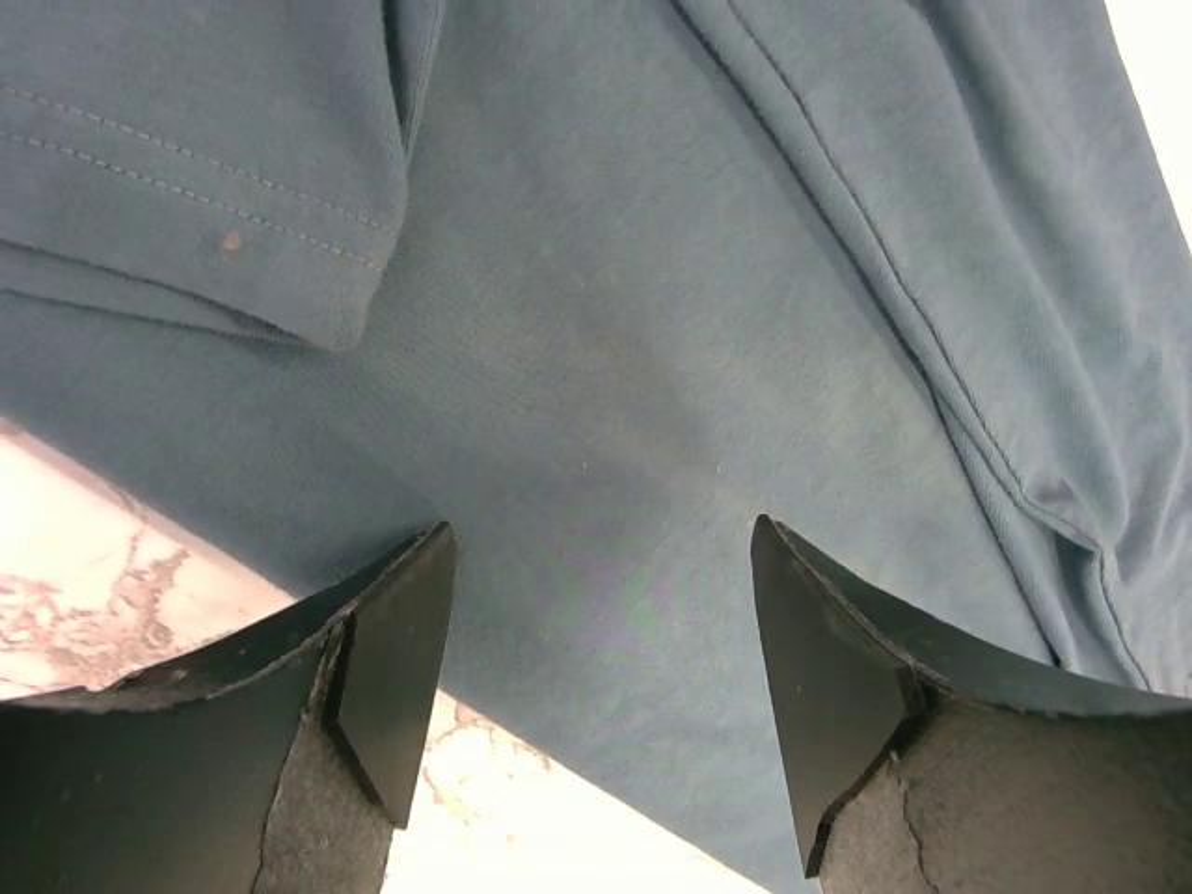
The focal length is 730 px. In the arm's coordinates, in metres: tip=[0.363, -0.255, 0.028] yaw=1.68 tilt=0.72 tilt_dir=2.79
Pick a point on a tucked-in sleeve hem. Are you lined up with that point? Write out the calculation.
Tucked-in sleeve hem: pixel (205, 177)
Where the gripper would land if lowered vertically: (571, 515)
Gap right in the image ≈ -0.065 m
Gap up in the image ≈ 0.069 m
Image right, in the arm's axes = (cos(yaw), sin(yaw)) = (cos(1.68), sin(1.68)) = (-0.109, 0.994)
Image up, in the arm's axes = (-sin(yaw), cos(yaw)) = (-0.994, -0.109)
Move = gap right * image right + gap up * image up = -0.065 * (-0.109, 0.994) + 0.069 * (-0.994, -0.109) = (-0.062, -0.072) m
Goal = tip + move = (0.363, -0.255) + (-0.062, -0.072) = (0.301, -0.327) m
Length of the move = sqrt((-0.062)^2 + (-0.072)^2) = 0.095 m
Lined up (within 0.02 m)? 0.095 >= 0.02, so no
